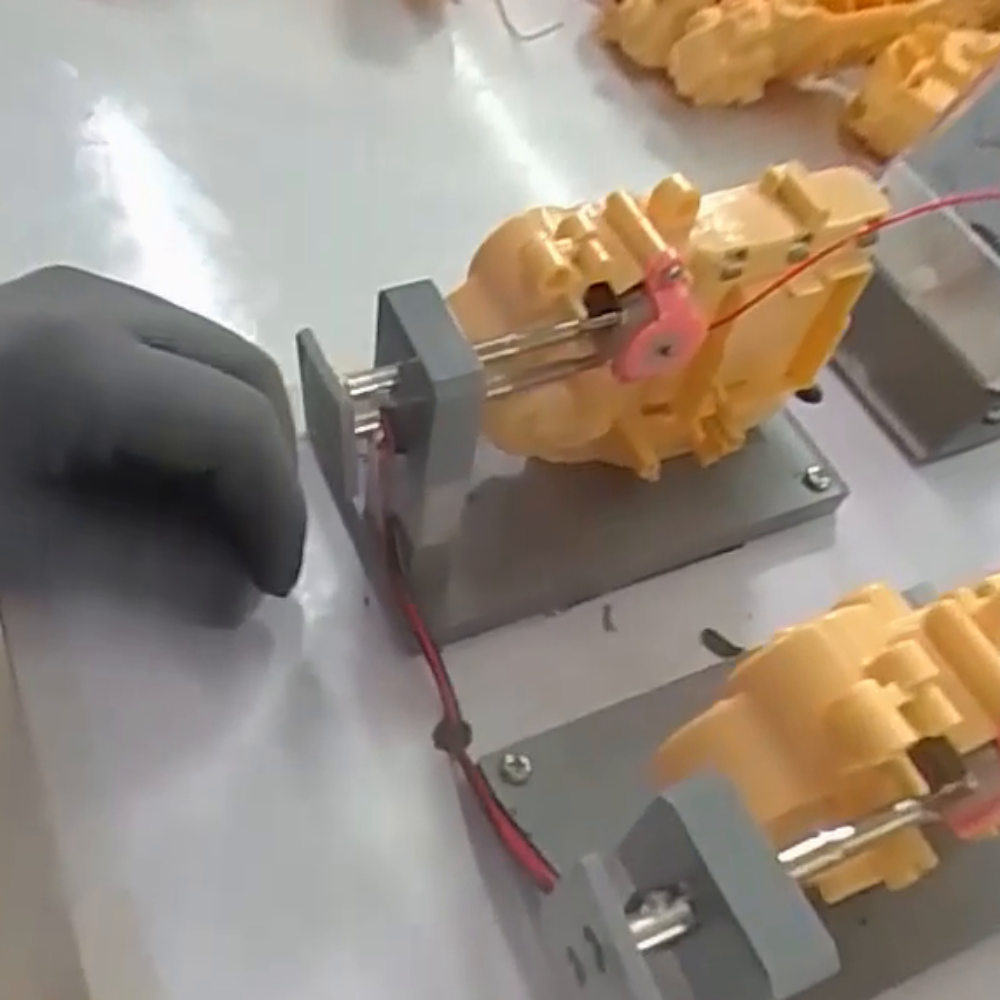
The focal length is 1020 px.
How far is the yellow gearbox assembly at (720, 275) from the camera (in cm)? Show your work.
Opposite edges: (451, 312), (890, 209)
True size ~ 9.9 cm
Apparent size = sqrt((890 - 451)**2 + (312 - 209)**2) = 451 px
Distance = focal length * true size / apparent size = 1020 * 9.9 / 451 = 22.4 cm
